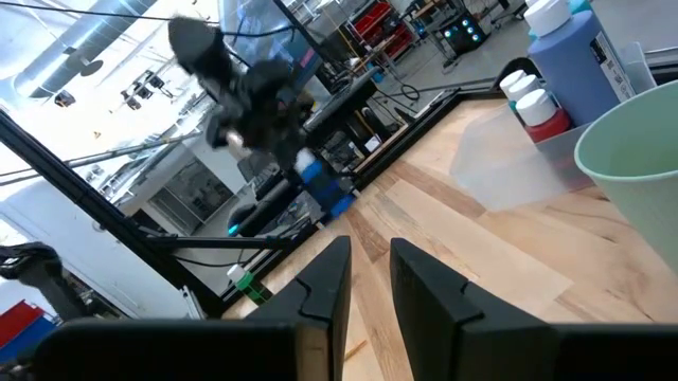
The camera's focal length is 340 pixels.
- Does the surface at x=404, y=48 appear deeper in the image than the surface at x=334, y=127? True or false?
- True
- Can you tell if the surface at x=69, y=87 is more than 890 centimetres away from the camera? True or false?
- False
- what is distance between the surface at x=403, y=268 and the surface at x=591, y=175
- Roughly 15.8 centimetres
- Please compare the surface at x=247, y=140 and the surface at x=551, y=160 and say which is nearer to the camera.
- The surface at x=551, y=160
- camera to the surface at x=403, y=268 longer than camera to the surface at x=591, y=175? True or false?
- False
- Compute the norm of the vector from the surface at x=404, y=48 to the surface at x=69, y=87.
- Roughly 419.4 centimetres
